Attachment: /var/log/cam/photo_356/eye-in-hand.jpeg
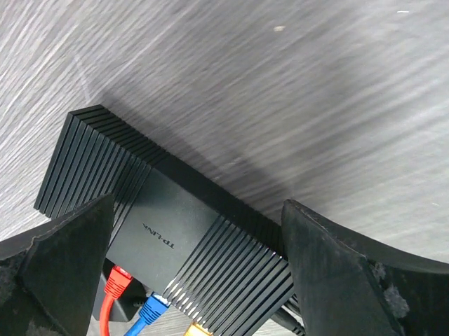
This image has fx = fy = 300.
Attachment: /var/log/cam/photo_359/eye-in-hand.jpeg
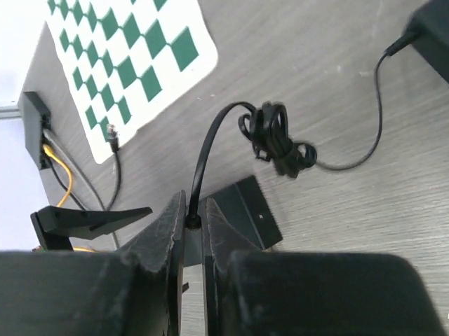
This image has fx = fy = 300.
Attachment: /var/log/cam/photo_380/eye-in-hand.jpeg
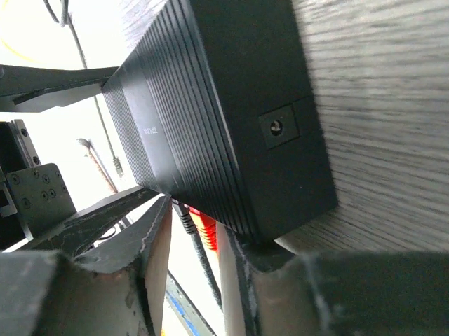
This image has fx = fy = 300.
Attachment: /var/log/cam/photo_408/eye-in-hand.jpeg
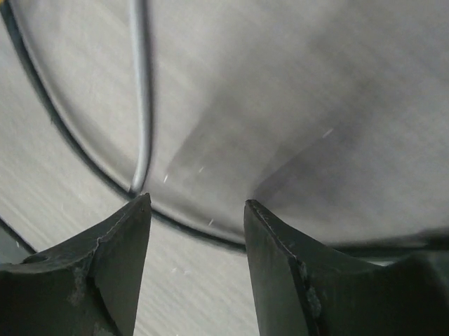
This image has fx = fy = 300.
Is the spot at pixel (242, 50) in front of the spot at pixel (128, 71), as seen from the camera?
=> yes
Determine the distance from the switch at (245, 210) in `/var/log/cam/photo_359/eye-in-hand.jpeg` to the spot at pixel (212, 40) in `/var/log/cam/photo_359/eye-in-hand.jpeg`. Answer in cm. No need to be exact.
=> 17 cm
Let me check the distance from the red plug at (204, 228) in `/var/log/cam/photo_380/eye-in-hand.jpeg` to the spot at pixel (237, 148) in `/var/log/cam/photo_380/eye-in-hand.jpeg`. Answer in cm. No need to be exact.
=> 8 cm
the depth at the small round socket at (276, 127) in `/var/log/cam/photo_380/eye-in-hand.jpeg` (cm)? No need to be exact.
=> 8 cm
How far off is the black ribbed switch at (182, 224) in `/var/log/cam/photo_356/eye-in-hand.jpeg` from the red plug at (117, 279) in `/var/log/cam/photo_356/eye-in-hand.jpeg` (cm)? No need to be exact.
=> 6 cm
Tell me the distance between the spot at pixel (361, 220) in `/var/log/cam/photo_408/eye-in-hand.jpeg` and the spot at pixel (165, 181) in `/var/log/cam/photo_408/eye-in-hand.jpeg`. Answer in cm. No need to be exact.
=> 10 cm
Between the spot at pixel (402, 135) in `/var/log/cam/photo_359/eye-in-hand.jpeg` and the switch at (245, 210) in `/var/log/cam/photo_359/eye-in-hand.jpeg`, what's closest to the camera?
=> the spot at pixel (402, 135) in `/var/log/cam/photo_359/eye-in-hand.jpeg`
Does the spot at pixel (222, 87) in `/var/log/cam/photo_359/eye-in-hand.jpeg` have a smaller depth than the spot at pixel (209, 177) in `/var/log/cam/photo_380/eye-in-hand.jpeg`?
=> no
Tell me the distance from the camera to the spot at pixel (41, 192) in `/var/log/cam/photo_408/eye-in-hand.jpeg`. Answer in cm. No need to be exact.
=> 22 cm
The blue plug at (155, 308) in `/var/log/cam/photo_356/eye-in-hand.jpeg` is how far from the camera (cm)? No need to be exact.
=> 17 cm
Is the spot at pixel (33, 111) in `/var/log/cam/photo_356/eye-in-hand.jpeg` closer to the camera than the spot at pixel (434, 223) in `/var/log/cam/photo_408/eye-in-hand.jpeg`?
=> no
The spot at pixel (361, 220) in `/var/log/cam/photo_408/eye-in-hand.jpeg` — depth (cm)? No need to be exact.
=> 14 cm
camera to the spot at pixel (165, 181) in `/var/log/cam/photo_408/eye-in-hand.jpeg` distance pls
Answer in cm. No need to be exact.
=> 17 cm
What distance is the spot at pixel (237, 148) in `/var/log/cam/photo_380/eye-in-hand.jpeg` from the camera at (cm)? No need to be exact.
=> 7 cm
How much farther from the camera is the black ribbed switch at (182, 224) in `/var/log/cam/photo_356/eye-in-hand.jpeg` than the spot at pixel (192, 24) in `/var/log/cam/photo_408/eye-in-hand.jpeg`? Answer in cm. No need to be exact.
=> 2 cm
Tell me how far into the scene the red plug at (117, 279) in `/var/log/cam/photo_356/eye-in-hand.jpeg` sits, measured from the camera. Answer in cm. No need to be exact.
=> 17 cm
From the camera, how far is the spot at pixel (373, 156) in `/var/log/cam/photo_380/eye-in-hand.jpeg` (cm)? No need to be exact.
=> 7 cm
